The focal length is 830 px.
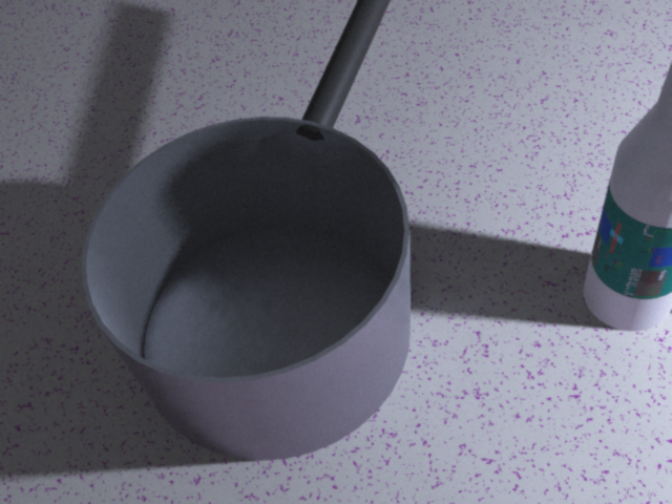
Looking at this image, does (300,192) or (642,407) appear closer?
(642,407)

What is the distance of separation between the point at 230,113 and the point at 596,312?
0.357 meters

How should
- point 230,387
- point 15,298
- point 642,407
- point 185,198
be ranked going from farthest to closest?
point 15,298 → point 185,198 → point 642,407 → point 230,387

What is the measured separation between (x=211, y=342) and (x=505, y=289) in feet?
0.701

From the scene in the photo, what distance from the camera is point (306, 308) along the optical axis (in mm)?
597

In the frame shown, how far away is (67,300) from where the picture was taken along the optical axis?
62.8cm

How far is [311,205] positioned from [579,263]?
0.201m

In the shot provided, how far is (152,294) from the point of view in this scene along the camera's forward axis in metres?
0.606

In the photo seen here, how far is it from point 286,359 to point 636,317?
0.238 meters

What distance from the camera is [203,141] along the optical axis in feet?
1.849

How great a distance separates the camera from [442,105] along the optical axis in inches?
27.94

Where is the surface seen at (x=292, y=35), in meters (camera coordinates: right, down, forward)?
(-0.041, -0.206, 0.786)

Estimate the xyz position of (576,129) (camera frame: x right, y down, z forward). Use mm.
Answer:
(197, -100, 677)

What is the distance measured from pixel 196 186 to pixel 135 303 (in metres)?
0.093

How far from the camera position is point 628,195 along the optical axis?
47.0cm

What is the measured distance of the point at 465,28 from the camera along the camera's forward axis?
765 millimetres

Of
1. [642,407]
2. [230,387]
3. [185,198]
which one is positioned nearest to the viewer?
[230,387]

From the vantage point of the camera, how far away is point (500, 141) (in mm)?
678

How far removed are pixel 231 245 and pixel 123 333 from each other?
0.126m

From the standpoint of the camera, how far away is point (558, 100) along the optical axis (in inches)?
27.52

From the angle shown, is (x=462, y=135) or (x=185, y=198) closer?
(x=185, y=198)

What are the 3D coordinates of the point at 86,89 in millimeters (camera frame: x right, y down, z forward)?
(-232, -151, 770)

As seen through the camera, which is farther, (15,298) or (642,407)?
(15,298)
